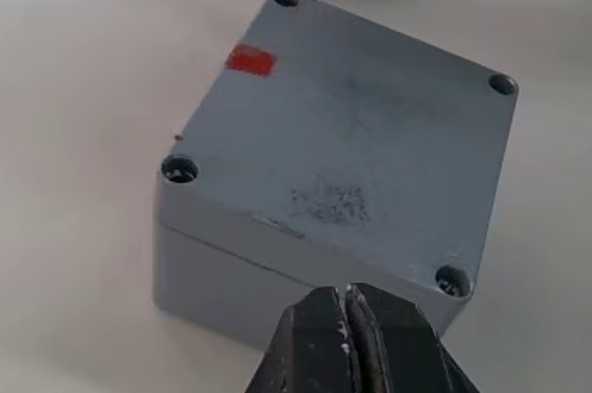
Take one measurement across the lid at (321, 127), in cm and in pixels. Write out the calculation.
Physical span ≈ 6.5 cm
Edge pixels: (215, 85), (492, 196)
Span in the image = √((492 - 215)² + (196 - 85)²) = 298 px
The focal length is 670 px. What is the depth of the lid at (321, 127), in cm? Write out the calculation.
Depth = focal length × physical span / span in the image = 670 × 6.5 / 298 = 14.6 cm
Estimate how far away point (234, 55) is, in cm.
15.0
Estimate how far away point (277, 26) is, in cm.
16.3
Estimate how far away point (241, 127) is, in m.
0.140
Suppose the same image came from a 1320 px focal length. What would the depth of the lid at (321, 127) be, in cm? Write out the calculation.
Depth = focal length × physical span / span in the image = 1320 × 6.5 / 298 = 28.8 cm
